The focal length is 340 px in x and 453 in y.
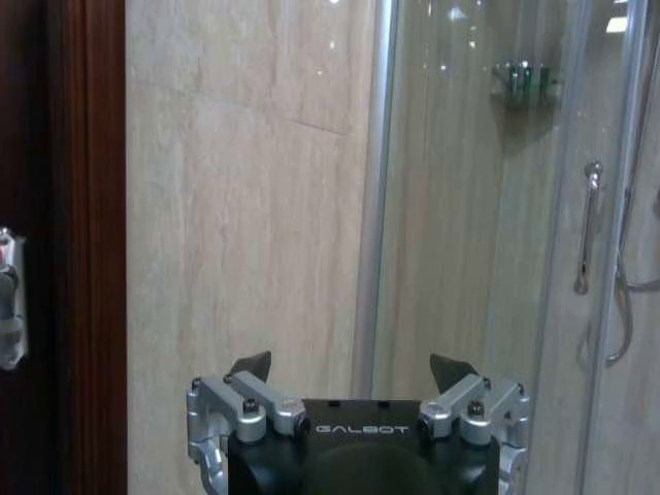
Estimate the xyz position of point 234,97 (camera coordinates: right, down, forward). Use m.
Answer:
(-0.168, -0.188, 0.558)

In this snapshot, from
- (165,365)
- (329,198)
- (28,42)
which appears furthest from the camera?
(329,198)

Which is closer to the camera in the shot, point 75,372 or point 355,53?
point 75,372

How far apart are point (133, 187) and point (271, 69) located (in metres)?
0.271

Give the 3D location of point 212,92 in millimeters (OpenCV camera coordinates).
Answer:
(-195, -186, 535)

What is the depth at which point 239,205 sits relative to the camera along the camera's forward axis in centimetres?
58.2

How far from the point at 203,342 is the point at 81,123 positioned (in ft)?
0.955

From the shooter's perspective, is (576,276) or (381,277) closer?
(576,276)

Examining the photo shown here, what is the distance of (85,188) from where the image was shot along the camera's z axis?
1.440 ft

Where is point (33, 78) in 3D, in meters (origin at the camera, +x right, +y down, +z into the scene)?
(-0.377, -0.159, 0.423)

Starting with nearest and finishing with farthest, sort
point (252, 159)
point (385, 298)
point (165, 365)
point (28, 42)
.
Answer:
point (28, 42), point (165, 365), point (252, 159), point (385, 298)

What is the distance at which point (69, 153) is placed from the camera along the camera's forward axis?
42.6 cm

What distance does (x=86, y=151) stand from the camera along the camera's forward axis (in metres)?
0.437

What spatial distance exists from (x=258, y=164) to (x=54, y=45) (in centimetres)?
28.8

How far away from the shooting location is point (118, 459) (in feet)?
1.634

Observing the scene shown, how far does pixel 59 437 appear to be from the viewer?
47.6 centimetres

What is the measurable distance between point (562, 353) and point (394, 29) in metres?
0.594

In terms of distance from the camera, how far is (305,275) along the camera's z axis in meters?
0.701

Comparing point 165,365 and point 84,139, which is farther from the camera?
point 165,365

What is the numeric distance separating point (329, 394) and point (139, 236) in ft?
1.583

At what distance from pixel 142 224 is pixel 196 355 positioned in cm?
17.9

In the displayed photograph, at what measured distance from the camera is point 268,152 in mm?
610

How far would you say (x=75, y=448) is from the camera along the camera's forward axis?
47.7cm
